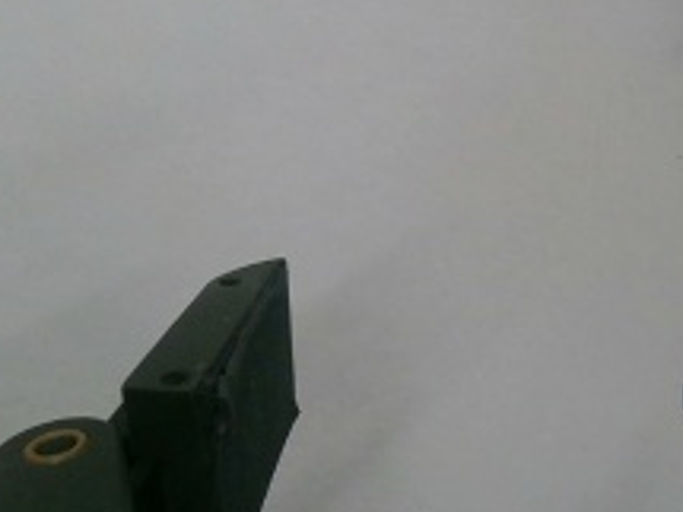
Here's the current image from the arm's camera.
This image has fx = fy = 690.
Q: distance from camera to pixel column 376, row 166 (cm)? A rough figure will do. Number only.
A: 21
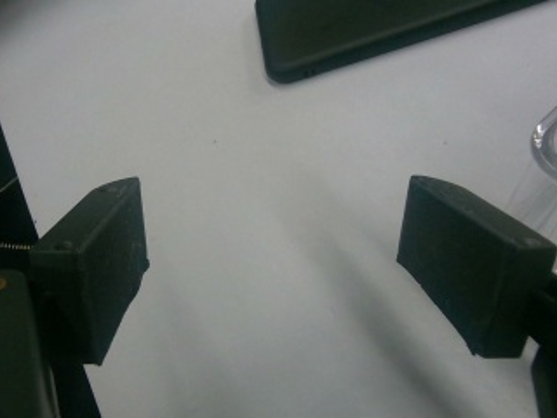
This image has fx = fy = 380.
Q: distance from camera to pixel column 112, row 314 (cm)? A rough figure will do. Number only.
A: 8
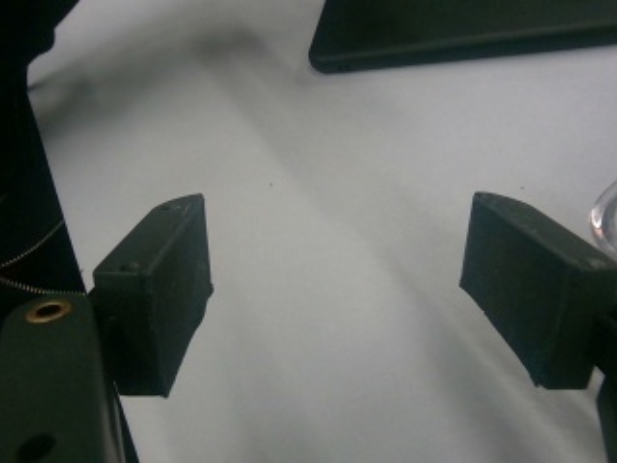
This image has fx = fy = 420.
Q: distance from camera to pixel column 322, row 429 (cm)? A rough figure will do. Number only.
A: 15
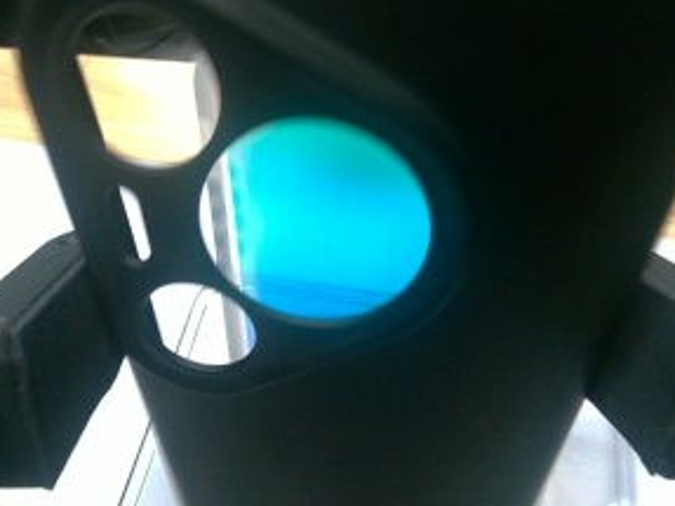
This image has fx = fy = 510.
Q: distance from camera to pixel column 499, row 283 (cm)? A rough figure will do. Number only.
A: 8
